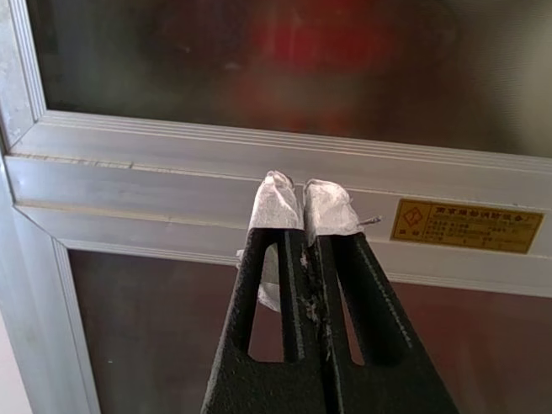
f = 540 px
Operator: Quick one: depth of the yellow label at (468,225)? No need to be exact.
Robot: 14 in
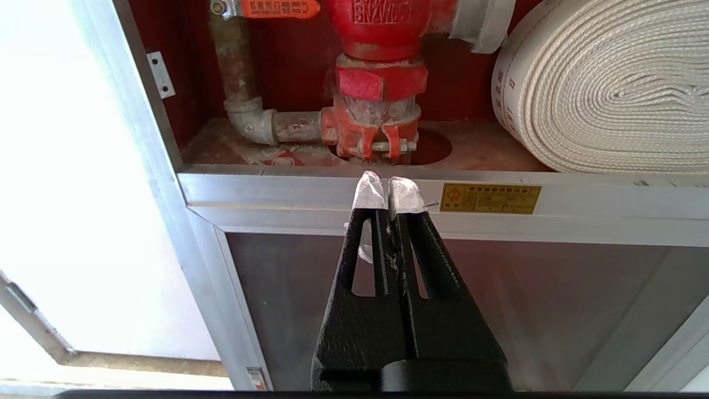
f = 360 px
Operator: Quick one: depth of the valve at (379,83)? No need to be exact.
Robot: 13 in
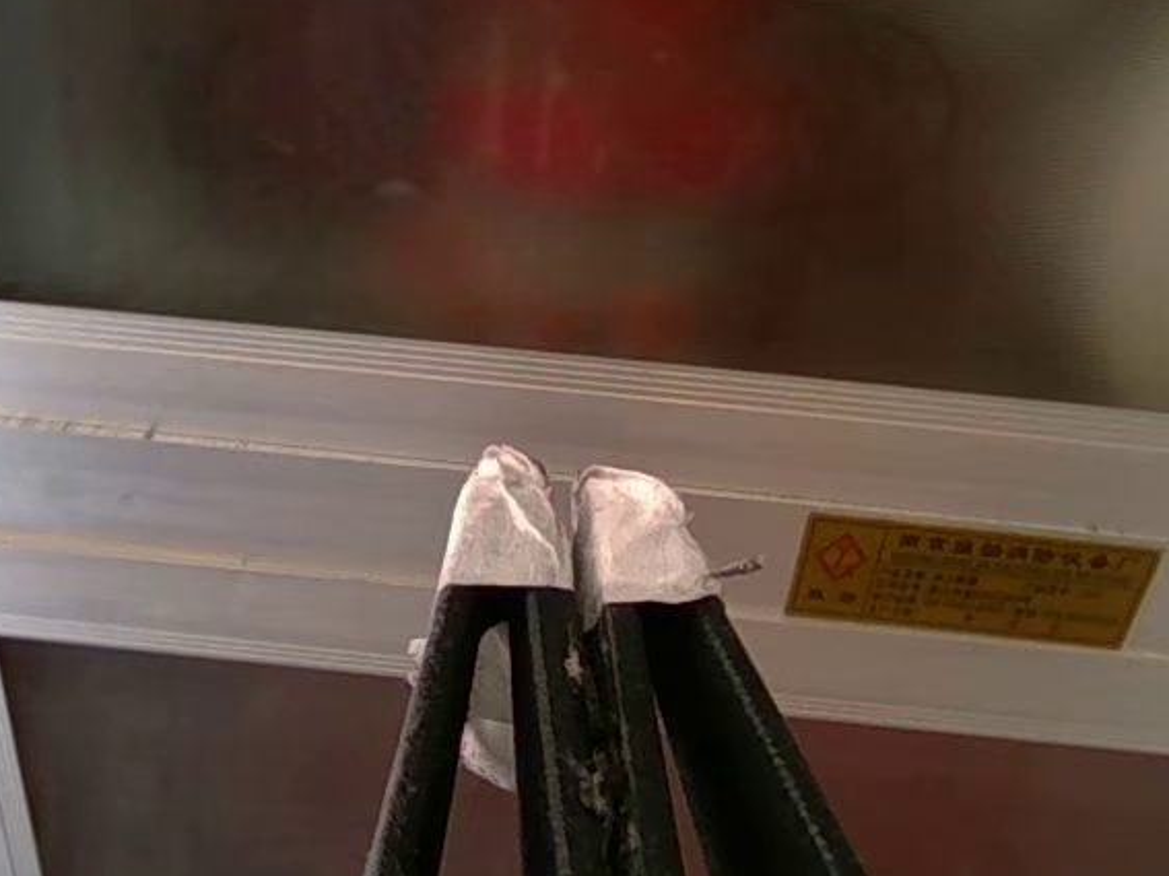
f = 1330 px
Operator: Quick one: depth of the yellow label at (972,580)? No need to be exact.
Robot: 14 in
